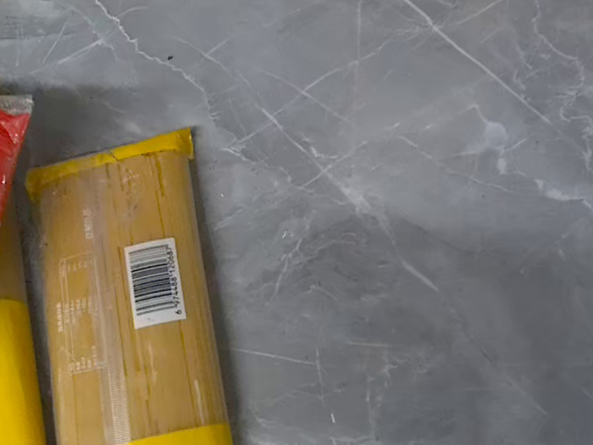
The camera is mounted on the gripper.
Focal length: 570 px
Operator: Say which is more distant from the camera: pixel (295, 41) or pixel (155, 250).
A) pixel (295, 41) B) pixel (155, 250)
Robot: A
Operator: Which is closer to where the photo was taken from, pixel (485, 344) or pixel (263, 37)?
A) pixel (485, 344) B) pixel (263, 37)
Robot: A
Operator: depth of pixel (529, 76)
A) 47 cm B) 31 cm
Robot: B
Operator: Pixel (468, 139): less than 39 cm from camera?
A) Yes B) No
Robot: A
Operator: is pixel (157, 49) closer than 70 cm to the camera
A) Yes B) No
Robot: A
